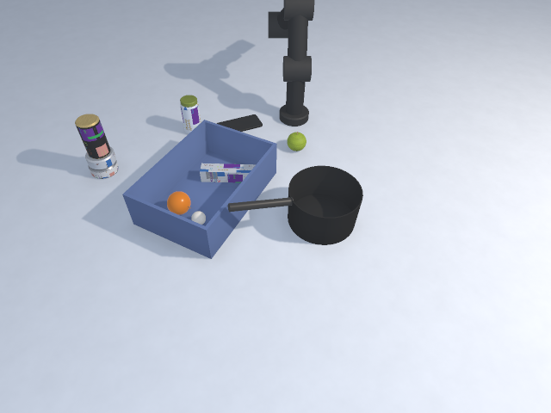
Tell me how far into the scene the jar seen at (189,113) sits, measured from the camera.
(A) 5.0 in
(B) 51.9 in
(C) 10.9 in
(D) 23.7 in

(B) 51.9 in

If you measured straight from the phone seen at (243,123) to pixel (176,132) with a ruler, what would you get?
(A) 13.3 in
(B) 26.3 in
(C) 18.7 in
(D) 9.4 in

(D) 9.4 in

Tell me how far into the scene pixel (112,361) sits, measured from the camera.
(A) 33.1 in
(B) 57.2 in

(A) 33.1 in

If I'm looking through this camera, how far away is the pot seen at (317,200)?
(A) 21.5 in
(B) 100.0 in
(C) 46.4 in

(C) 46.4 in

